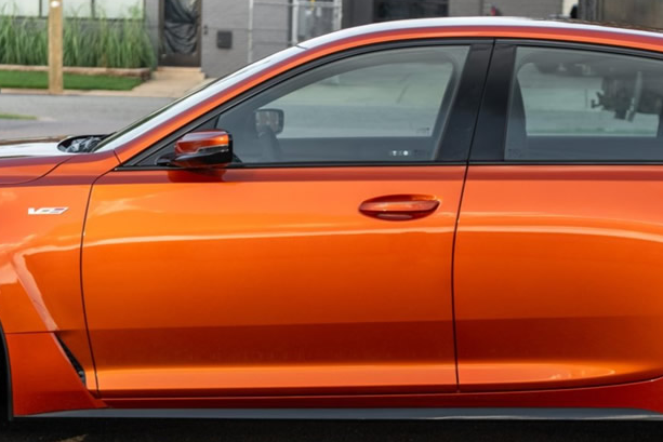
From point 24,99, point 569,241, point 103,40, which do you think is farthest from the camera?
point 103,40

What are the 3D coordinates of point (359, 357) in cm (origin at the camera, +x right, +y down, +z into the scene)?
(10, 47, 562)

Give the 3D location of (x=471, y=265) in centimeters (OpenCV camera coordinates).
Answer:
(48, 15, 554)

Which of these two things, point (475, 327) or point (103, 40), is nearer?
point (475, 327)

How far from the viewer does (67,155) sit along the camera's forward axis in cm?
588

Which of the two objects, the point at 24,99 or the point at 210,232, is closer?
the point at 210,232

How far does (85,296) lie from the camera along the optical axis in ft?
18.5

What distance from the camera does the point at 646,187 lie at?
559cm

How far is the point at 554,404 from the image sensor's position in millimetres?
5654

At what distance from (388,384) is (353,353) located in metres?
0.16

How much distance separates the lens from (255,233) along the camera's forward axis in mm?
5581

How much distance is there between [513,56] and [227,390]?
155 cm

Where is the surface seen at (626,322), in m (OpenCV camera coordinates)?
(1.02, 0.35, 5.56)

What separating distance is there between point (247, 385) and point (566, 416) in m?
1.12

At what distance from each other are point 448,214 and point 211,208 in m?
0.82

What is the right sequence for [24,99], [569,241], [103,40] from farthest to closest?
[103,40] → [24,99] → [569,241]

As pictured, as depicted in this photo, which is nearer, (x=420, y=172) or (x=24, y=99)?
(x=420, y=172)

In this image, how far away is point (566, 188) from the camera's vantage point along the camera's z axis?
558 cm

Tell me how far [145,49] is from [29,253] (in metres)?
37.3

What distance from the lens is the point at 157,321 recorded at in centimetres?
564

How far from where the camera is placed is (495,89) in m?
5.73

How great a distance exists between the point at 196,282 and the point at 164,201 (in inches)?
11.9

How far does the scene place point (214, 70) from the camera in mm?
44552
